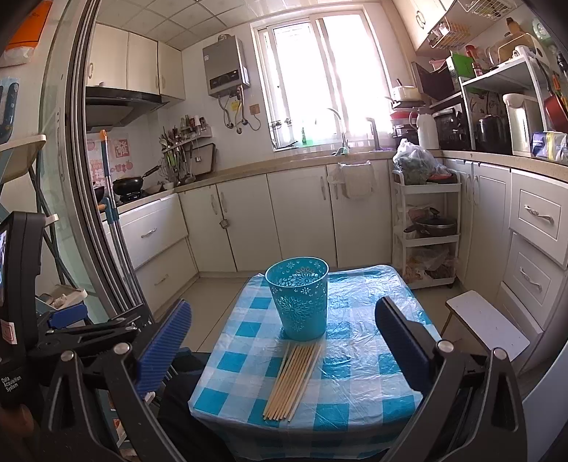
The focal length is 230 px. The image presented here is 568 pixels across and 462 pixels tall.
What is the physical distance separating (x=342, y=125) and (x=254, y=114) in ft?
2.453

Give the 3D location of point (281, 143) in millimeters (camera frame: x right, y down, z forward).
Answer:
(-20, -753, 1842)

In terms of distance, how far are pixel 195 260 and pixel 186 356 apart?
3.615 ft

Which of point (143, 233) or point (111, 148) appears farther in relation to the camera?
point (111, 148)

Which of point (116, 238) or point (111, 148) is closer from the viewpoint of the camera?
point (116, 238)

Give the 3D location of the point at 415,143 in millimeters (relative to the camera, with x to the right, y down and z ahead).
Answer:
(953, -646, 1342)

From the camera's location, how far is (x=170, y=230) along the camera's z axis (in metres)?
1.433

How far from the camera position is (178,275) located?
1.516 metres

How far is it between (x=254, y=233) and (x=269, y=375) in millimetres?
1174

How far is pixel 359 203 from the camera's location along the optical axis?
4.173ft

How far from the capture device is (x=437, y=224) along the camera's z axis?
971mm

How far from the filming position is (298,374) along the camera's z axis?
36.4 centimetres

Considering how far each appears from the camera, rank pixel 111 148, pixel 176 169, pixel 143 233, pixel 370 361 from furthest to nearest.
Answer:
pixel 176 169 → pixel 111 148 → pixel 143 233 → pixel 370 361

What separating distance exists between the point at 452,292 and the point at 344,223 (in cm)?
79.7

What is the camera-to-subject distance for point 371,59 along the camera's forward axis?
4.628 feet

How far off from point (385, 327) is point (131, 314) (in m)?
0.181

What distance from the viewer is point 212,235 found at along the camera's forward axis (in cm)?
158.5

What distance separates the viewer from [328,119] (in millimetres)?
1679

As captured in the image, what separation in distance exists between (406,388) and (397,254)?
3.235 feet

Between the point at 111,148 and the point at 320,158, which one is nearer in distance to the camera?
the point at 320,158

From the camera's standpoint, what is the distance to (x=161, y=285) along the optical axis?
1318mm

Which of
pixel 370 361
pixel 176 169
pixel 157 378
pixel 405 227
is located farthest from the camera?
pixel 176 169

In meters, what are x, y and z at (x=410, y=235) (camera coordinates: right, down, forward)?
(0.660, 0.018, 1.044)
